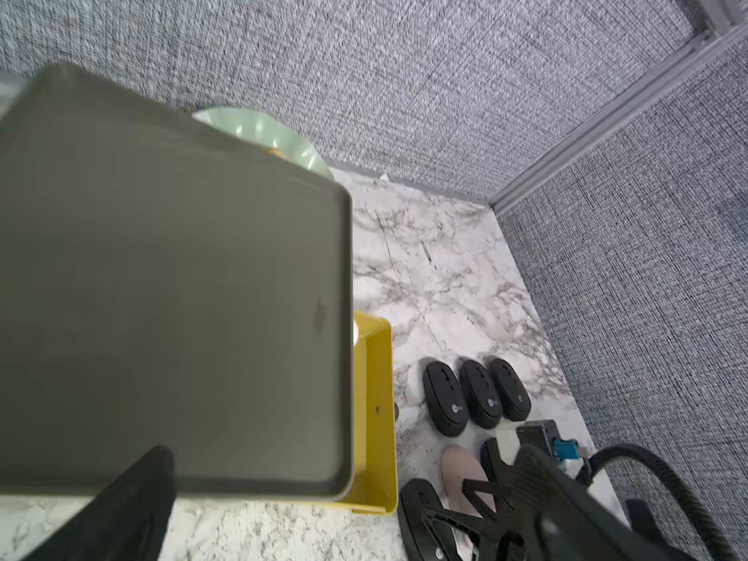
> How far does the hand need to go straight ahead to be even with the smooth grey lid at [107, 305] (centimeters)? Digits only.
7.0
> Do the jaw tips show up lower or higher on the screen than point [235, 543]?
higher
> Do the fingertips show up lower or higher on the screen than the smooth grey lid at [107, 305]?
lower
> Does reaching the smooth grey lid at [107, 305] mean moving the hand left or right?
left
